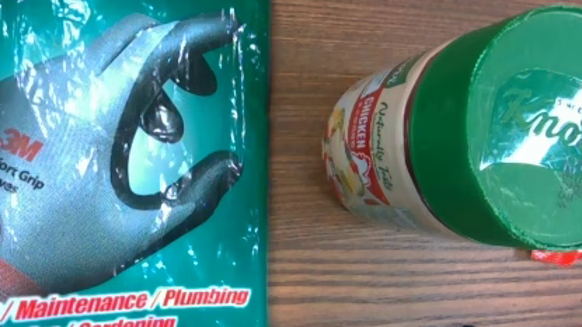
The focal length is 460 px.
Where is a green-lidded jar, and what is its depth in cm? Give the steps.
Position in the image: (492, 139)
Edges: (492, 25), (492, 243)
Apparent size = 243 - 25 = 218 px
Actual size ≈ 5.8 cm
Depth = focal length · actual size / apparent size = 460 · 5.8 / 218 = 12.2 cm
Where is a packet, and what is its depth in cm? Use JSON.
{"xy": [75, 45], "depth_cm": 15.5}
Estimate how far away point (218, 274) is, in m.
0.17
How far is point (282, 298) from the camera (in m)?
0.19
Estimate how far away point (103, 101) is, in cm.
15.8
